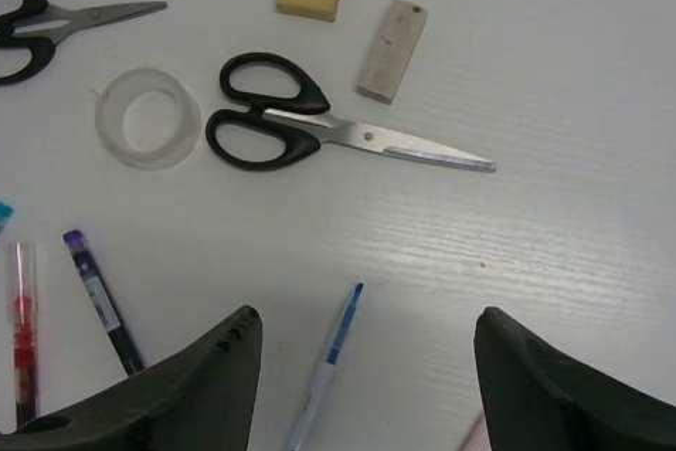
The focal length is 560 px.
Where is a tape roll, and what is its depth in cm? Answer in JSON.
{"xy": [145, 80], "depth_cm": 29.6}
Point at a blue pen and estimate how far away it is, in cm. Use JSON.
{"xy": [320, 380], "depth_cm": 29.1}
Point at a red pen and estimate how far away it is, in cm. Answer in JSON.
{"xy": [21, 253], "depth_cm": 29.4}
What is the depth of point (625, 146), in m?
0.305
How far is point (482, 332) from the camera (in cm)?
13.7
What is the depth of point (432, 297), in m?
0.298
